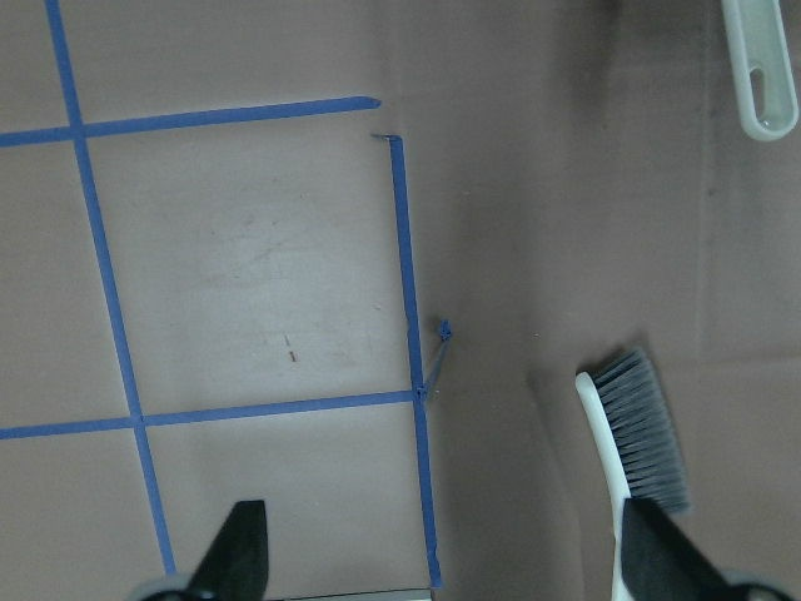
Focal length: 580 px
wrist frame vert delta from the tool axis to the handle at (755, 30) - up 8.3 inches
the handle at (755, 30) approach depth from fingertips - 9.7 inches
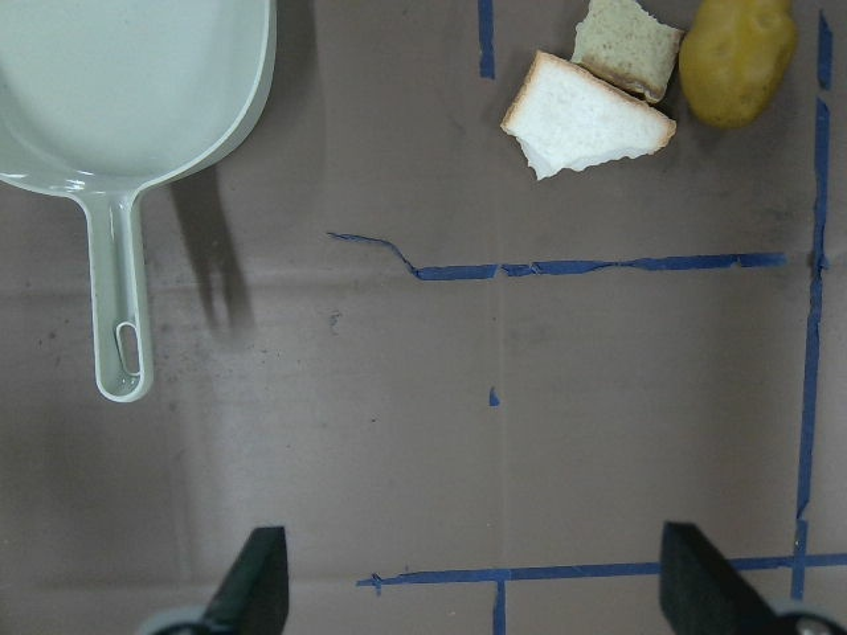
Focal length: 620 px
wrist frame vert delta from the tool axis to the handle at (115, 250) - up 2.9 inches
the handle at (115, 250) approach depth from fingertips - 8.9 inches
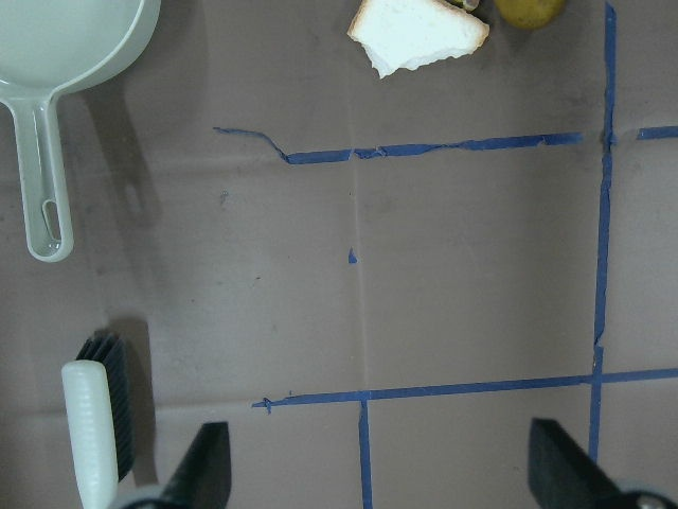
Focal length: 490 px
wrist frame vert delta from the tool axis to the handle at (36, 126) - up 5.2 inches
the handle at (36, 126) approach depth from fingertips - 9.2 inches
